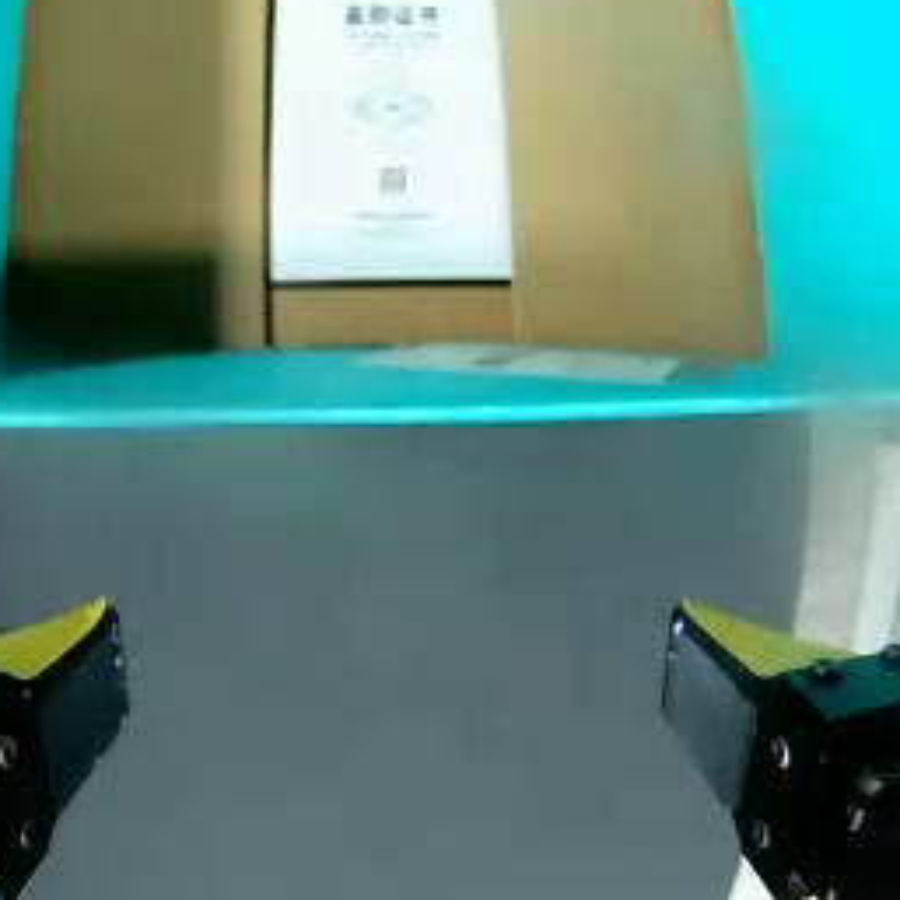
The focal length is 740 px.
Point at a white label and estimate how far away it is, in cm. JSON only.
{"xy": [386, 127], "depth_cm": 34.4}
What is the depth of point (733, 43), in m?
0.34
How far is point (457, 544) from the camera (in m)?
0.35
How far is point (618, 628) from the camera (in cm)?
35.2
